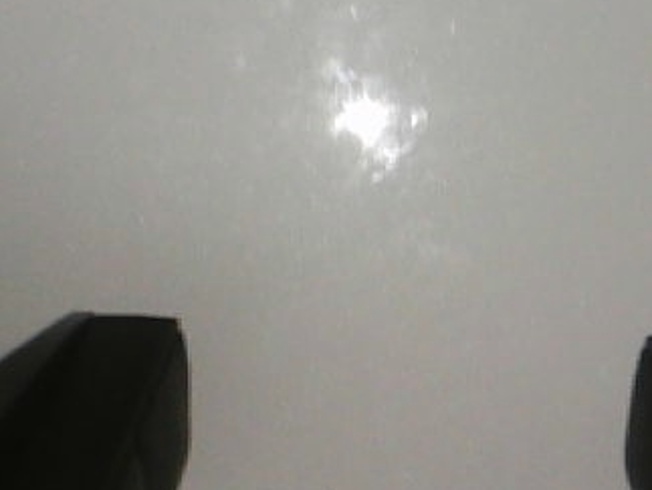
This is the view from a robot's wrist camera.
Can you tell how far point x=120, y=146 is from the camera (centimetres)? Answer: About 43.9 cm.
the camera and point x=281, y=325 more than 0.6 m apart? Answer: No.
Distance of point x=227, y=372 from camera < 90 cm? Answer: Yes.
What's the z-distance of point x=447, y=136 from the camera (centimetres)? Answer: About 41.0 cm.
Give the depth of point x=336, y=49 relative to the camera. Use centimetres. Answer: About 43.5 cm.
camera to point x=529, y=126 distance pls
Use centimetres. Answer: About 40.5 cm.
